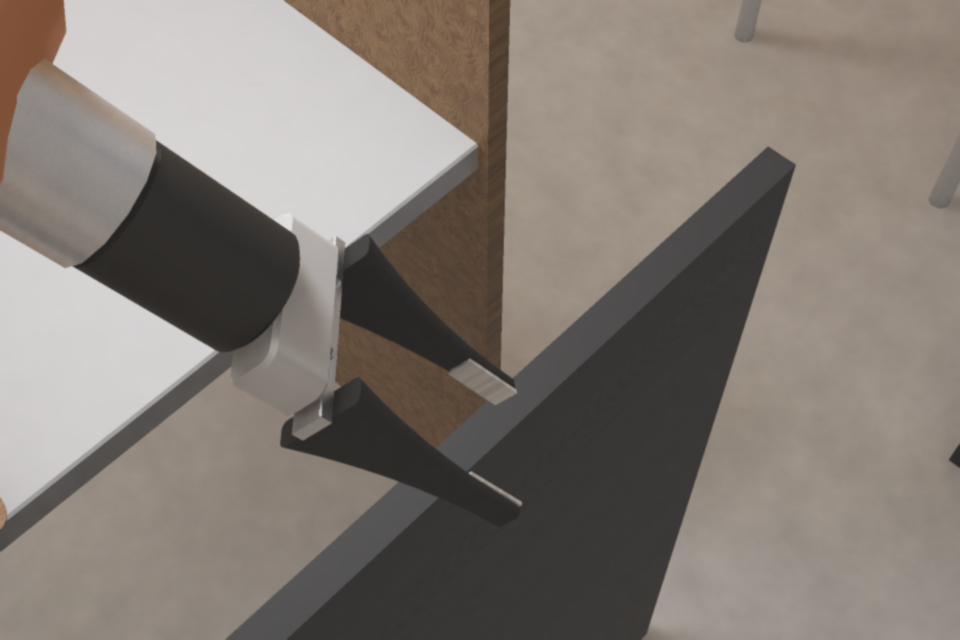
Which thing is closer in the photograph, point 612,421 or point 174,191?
point 174,191

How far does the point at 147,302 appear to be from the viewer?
1.424 feet

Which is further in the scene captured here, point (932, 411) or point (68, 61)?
point (932, 411)

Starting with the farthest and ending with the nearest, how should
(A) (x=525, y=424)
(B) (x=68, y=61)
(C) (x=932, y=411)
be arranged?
(C) (x=932, y=411)
(B) (x=68, y=61)
(A) (x=525, y=424)

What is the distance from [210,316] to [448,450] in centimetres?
22.4

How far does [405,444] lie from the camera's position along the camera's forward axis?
473 mm

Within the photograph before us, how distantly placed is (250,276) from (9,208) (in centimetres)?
8.0

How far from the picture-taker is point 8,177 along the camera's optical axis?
0.39 meters

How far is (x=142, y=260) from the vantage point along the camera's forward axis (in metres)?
0.42

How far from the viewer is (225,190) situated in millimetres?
442

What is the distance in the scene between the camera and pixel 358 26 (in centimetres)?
96.6

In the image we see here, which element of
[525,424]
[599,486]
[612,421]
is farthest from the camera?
[599,486]

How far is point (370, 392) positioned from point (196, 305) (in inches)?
2.70

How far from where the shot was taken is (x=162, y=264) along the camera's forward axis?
42.1 centimetres

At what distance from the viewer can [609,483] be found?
86.4 cm

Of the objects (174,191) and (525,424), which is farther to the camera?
(525,424)

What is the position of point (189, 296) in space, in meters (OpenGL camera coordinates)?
(-0.097, 0.008, -0.431)

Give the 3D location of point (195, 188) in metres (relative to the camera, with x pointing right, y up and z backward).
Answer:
(-0.094, 0.043, -0.427)

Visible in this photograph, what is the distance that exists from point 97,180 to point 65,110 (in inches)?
0.91

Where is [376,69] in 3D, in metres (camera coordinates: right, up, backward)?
(-0.079, 0.192, -0.988)

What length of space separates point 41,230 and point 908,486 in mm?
1281

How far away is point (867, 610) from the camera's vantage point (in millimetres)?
1414

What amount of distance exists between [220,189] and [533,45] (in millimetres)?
1492
